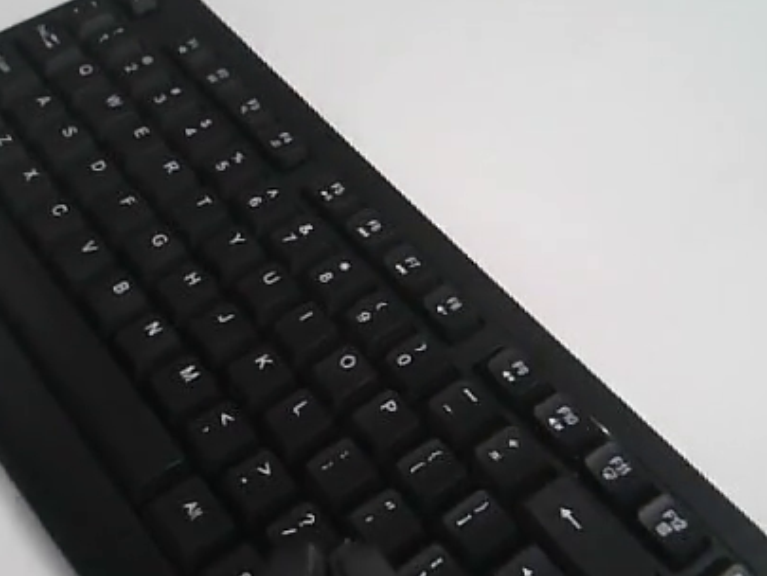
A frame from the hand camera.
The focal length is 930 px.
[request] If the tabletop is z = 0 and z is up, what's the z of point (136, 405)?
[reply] roughly 0.7 in
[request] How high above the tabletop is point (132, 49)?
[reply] roughly 0.8 in
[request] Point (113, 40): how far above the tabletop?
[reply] roughly 0.8 in
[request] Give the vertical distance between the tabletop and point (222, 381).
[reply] roughly 0.6 in
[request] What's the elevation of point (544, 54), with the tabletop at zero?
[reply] roughly 0.0 in
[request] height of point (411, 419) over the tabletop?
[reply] roughly 0.7 in
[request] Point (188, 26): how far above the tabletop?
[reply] roughly 0.7 in
